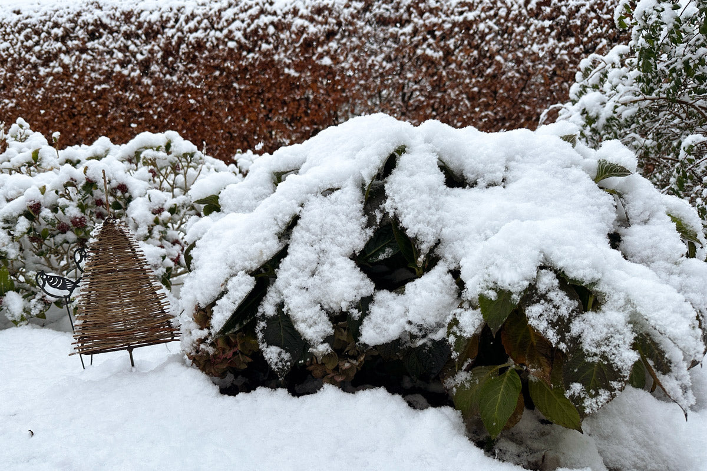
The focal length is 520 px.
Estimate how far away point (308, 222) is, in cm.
106.4
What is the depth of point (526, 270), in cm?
85.0
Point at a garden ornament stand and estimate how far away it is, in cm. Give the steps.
Position in the image: (119, 297)
Edge pixels: (105, 176), (131, 365)
Size in the image = √((131 - 105)² + (365 - 176)²) = 191 px
Physical size ≈ 44.0 cm
Depth = focal length · physical size / size in the image = 520 · 44.0 / 191 = 119.8 cm
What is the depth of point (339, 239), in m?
1.04
